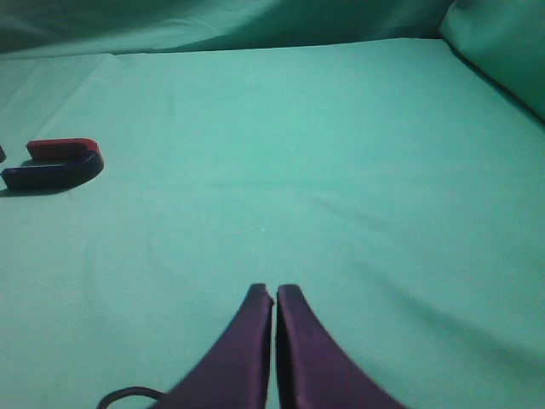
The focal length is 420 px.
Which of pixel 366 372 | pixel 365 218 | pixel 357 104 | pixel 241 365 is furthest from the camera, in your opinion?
pixel 357 104

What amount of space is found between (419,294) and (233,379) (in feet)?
0.747

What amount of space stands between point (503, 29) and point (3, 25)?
2.208ft

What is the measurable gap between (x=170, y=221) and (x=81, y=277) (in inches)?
2.94

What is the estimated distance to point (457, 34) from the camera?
54.6 cm

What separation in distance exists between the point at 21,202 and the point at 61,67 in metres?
0.295

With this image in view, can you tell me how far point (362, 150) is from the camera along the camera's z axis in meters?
0.394

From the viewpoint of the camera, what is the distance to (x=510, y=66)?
450 millimetres

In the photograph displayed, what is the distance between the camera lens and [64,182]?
1.219ft

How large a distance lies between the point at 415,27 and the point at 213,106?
32.1cm

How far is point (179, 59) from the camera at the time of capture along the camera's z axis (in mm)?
583

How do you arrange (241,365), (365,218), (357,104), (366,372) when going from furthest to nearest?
(357,104), (365,218), (366,372), (241,365)

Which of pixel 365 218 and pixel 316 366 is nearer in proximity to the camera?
pixel 316 366

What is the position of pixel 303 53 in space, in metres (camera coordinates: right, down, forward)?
(0.040, -0.187, 0.576)

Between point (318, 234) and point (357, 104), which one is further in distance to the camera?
point (357, 104)

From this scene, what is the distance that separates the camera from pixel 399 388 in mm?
225

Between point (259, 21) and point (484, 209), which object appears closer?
point (484, 209)

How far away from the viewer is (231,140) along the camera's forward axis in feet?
1.379

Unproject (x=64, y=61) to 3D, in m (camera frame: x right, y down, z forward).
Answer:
(-0.298, -0.181, 0.598)

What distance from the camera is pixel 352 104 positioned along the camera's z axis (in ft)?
1.517

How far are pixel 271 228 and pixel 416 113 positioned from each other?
0.726 feet

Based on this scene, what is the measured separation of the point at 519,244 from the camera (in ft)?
0.978

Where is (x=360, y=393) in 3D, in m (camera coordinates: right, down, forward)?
(0.014, 0.032, 0.067)
